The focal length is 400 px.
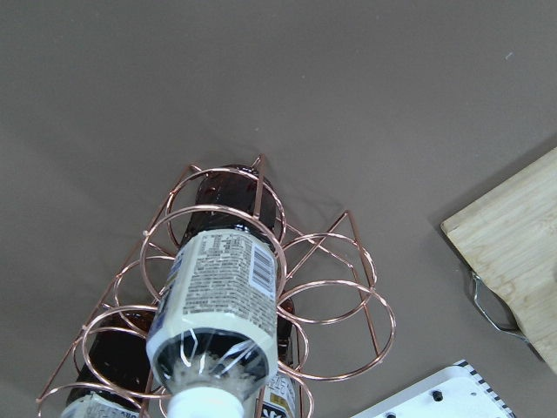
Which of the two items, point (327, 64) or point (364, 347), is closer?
point (327, 64)

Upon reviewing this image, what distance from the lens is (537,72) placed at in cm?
29.9

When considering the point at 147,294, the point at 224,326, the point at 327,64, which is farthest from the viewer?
the point at 147,294

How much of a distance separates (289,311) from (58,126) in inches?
10.29

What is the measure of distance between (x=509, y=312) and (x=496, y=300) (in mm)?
24

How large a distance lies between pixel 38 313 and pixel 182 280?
28.9 centimetres

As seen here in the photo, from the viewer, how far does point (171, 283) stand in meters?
0.213

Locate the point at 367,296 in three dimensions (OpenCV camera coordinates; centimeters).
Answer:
(8.5, 8.6, 39.0)

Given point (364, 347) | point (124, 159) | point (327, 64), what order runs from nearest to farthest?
1. point (327, 64)
2. point (124, 159)
3. point (364, 347)

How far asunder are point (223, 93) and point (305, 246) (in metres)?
0.153

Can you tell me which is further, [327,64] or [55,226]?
[55,226]

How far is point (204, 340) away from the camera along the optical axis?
17.9cm

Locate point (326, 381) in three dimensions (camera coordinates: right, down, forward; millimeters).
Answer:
(54, 198, 457)

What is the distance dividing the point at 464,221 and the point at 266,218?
0.579 feet

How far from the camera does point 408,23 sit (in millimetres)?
283

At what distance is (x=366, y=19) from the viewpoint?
28.2 cm

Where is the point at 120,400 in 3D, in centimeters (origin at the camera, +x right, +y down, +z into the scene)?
(-11.7, 14.2, 29.6)

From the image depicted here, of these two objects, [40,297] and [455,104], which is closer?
[455,104]

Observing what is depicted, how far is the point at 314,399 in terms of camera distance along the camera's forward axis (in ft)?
1.542

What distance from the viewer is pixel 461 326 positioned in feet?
1.372

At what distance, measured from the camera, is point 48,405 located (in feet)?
1.559

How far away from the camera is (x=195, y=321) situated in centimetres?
18.2

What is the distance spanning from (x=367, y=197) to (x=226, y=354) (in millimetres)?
210
